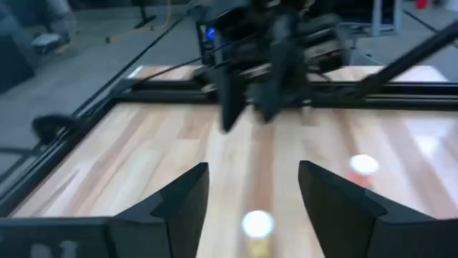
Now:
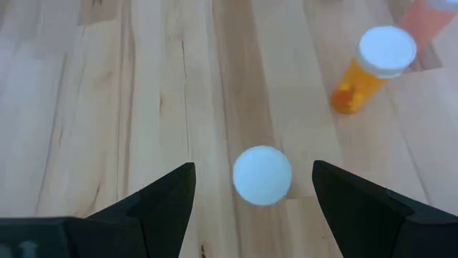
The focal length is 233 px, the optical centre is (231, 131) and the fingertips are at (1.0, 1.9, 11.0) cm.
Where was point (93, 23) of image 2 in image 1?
[184, 139]
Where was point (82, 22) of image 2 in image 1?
[179, 136]
